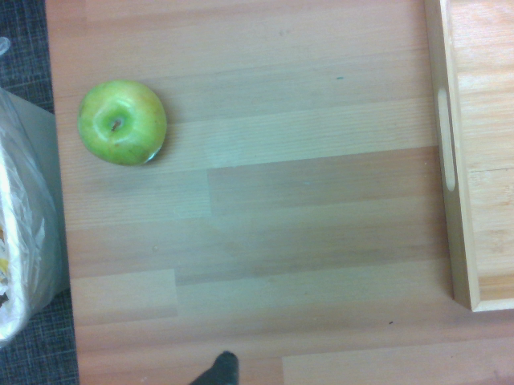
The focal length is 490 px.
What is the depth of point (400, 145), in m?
0.43
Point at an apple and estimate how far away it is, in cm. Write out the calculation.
Position in the image: (122, 115)
Endpoints: (78, 122), (165, 122)
Apparent size = 165 - 78 = 87 px
Real size ≈ 6.9 cm
Distance = focal length * real size / apparent size = 490 * 6.9 / 87 = 38.9 cm
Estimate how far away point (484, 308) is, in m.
0.39
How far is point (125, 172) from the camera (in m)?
0.44
